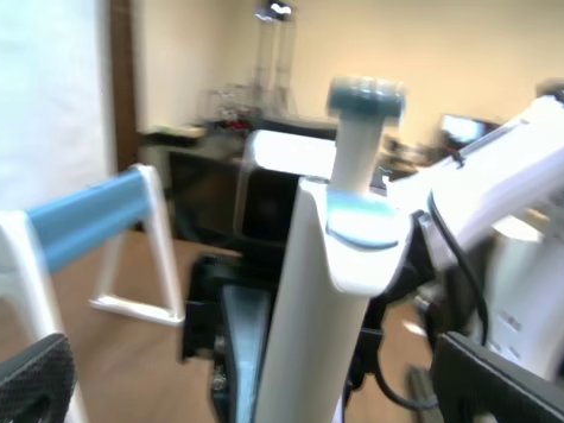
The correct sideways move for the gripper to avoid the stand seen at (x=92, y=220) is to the right.
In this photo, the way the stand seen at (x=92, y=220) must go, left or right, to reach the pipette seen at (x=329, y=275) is right.
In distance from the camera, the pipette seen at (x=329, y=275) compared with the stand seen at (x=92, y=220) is closer.
